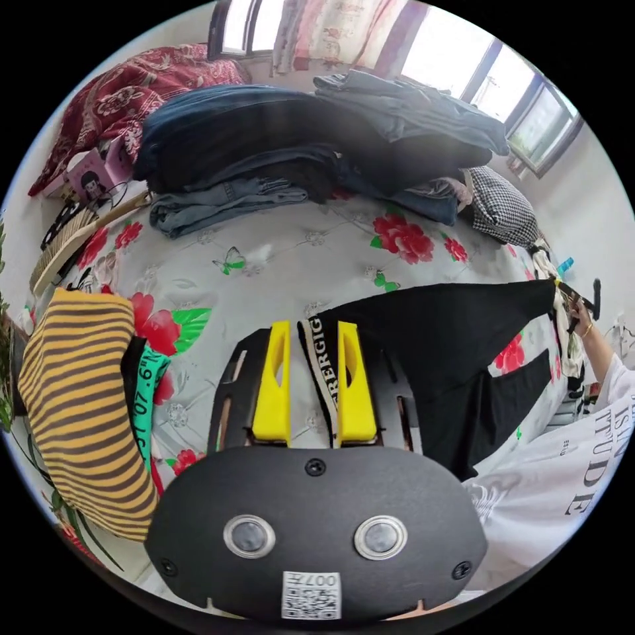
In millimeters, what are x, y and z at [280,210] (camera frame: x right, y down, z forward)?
(-70, -198, 290)

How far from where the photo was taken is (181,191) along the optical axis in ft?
0.699

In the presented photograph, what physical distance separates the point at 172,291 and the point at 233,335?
120mm

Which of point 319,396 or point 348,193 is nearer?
point 319,396

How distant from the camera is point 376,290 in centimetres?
27.0

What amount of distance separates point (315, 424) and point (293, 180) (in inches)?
14.83

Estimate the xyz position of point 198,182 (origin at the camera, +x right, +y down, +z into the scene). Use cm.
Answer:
(-19.2, -21.9, 20.5)

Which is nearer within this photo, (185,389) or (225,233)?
(185,389)

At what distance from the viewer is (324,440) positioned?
0.195m

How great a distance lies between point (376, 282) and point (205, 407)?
0.290 metres

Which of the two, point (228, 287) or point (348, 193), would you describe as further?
point (348, 193)

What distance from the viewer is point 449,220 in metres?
0.284

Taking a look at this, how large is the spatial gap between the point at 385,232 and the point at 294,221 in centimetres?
16.9

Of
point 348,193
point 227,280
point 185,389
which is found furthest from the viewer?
point 348,193

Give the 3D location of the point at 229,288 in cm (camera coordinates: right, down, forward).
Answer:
(-12.3, -4.6, 23.2)

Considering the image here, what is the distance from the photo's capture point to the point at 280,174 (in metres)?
0.256

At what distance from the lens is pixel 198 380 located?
19.0 centimetres

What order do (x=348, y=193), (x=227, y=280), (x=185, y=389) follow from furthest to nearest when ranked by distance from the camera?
1. (x=348, y=193)
2. (x=227, y=280)
3. (x=185, y=389)

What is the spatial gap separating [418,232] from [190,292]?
1.412 ft

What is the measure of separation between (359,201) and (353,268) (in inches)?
7.04

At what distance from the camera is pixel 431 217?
30.0 cm

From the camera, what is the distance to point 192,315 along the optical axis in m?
0.211

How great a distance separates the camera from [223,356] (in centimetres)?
20.5
